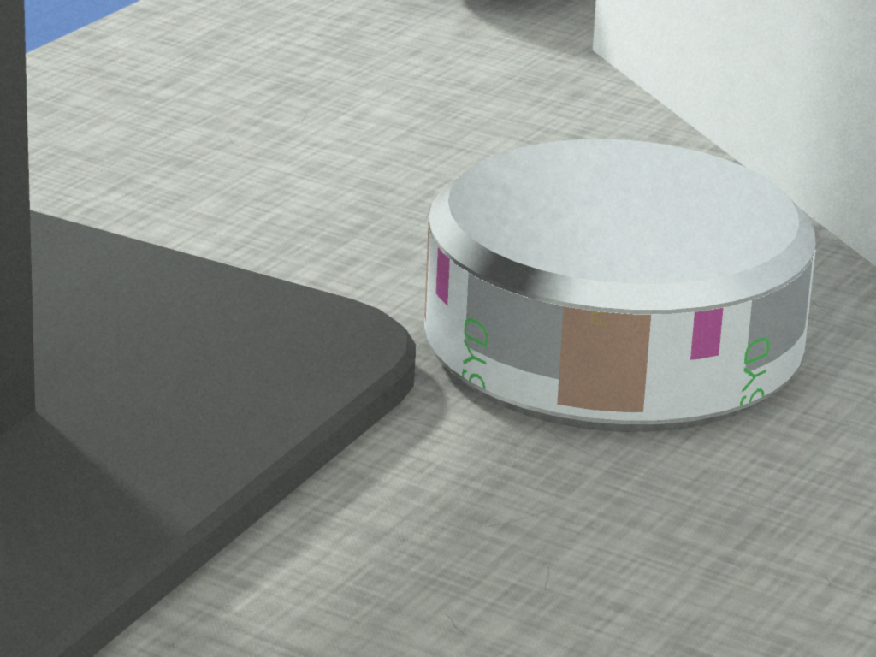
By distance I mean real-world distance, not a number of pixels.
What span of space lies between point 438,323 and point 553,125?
0.149 m

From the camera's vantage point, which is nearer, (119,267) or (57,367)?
(57,367)

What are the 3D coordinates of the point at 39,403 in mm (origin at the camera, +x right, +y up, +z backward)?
(-82, -15, -588)

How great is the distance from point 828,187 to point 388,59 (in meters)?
0.150

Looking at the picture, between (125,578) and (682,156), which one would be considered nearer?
(125,578)

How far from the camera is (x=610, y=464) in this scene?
59.5 centimetres

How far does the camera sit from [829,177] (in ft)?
2.299

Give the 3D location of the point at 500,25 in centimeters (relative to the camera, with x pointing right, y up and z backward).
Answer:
(1.8, 8.8, -82.4)

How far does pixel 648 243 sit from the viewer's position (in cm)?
61.0

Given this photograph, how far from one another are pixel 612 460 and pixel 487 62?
0.226 meters

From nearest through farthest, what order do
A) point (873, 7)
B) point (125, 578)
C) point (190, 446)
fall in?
point (125, 578) < point (190, 446) < point (873, 7)

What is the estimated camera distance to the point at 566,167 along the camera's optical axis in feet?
2.117

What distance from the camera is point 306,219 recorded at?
0.699 meters

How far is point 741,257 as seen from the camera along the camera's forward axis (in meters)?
0.606

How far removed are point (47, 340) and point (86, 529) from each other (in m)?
0.080

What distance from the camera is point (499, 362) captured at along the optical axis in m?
0.606

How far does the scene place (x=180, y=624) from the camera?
1.751 feet

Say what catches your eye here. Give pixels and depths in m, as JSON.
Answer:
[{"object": "can", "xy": [618, 284], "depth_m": 0.592}]
